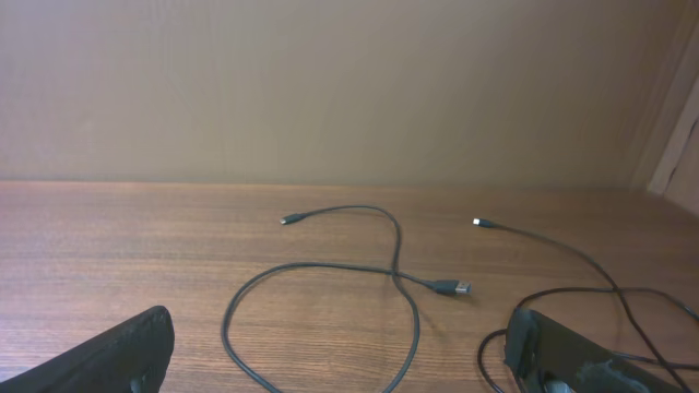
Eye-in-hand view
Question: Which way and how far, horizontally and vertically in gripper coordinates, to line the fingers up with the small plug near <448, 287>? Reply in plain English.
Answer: The alignment correction needed for the small plug near <448, 287> in the tool frame is 10.8 cm right and 17.5 cm down.

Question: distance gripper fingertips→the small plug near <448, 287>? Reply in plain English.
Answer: The small plug near <448, 287> sits 30.9 cm from the gripper's fingertips.

